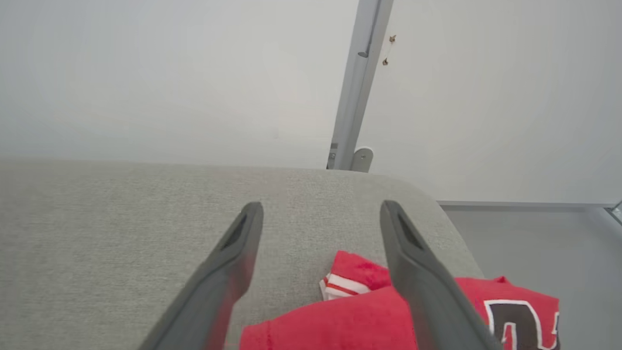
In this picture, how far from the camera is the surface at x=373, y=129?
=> 0.643 m
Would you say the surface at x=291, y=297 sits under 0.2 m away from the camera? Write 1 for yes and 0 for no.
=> 0
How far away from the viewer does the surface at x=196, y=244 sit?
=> 0.279 m
